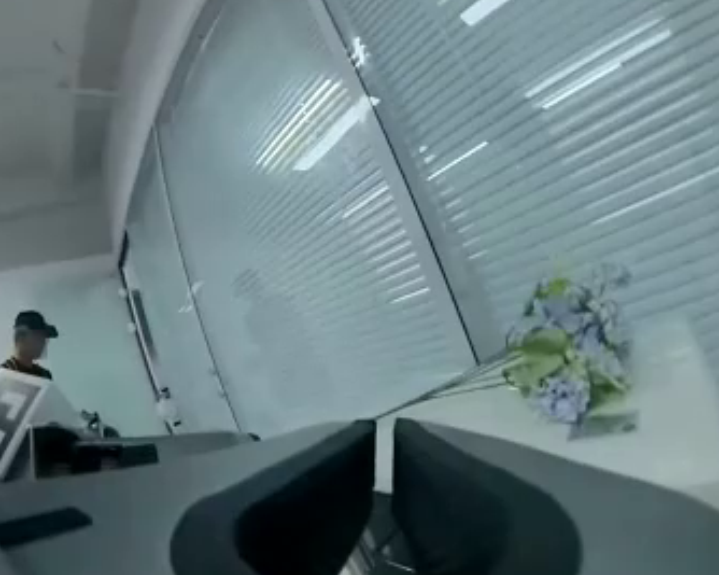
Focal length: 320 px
<question>Camera-to-pixel (153, 145) range?</question>
<answer>144.3cm</answer>
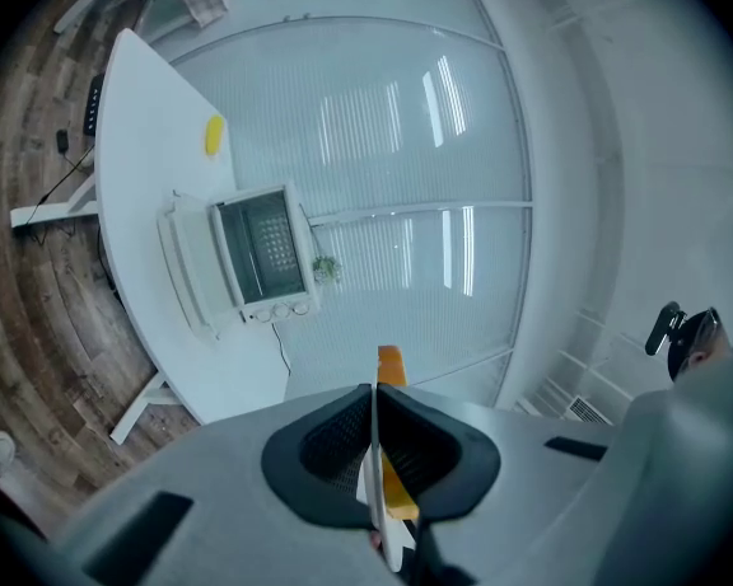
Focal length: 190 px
<question>Camera-to-pixel (449, 296) range?</question>
<answer>105.7cm</answer>
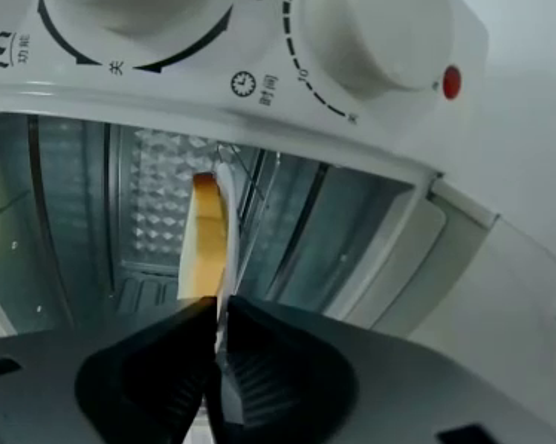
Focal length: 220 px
<question>Camera-to-pixel (427, 161) range?</question>
<answer>8.3cm</answer>
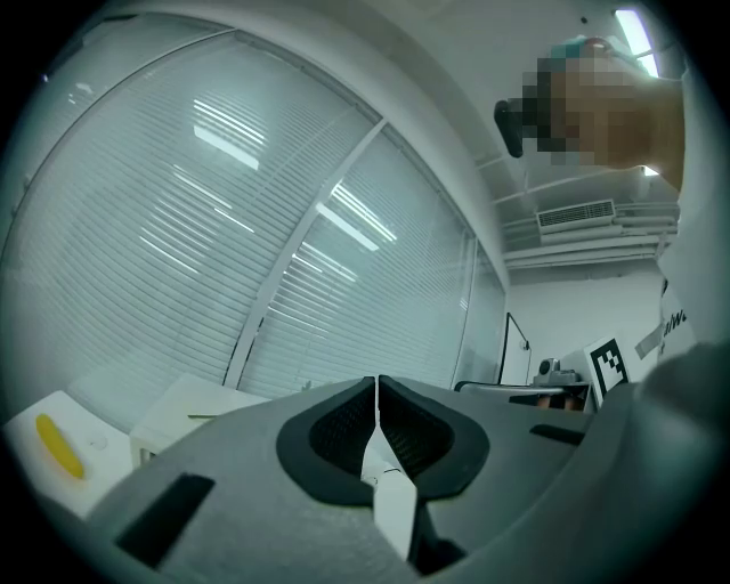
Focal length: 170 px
<question>Camera-to-pixel (348, 324) range?</question>
<answer>56.6cm</answer>
